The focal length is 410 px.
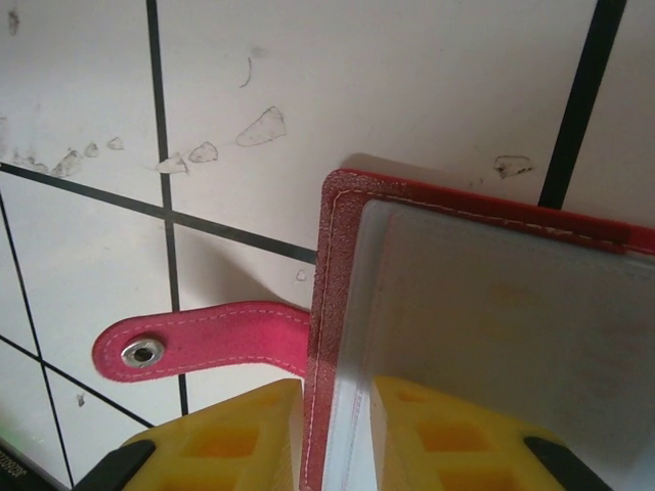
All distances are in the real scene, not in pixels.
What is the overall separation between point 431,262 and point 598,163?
3.3 cm

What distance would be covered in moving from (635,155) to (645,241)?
1.4 centimetres

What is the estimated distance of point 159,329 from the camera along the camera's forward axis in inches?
4.07

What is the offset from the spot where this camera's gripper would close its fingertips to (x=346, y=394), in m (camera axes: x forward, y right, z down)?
(0.010, 0.003, 0.002)

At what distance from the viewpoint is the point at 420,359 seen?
0.293 feet

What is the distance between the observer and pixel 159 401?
0.532 feet

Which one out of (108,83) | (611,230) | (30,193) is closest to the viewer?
(611,230)

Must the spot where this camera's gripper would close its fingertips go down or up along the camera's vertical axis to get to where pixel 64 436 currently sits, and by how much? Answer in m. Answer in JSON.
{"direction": "down", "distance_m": 0.069}

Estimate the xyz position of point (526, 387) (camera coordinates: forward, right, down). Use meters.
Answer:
(0.080, 0.040, 0.027)

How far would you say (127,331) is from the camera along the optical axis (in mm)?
100

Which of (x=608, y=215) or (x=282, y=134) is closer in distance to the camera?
(x=608, y=215)

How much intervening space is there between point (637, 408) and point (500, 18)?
7.3 cm

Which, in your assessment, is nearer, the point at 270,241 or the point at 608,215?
the point at 608,215

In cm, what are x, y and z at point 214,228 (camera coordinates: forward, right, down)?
(11.6, -3.2, -0.6)

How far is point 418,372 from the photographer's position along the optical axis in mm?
91

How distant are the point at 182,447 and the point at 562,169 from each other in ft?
0.26

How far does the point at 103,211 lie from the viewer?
139mm

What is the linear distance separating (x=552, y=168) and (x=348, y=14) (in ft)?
0.16

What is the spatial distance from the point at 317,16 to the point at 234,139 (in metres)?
0.04

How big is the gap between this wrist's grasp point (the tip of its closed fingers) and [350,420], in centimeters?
1.7

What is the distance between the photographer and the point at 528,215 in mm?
74

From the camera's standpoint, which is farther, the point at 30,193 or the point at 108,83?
the point at 30,193

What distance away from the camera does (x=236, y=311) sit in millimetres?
111

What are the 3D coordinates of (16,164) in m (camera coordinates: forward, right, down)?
(0.155, -0.120, -0.033)

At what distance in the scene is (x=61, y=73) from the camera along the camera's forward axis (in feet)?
0.41

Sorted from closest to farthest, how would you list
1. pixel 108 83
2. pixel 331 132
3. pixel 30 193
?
1. pixel 331 132
2. pixel 108 83
3. pixel 30 193

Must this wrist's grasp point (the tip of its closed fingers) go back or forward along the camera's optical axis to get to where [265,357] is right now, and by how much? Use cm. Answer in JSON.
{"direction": "forward", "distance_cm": 2.6}
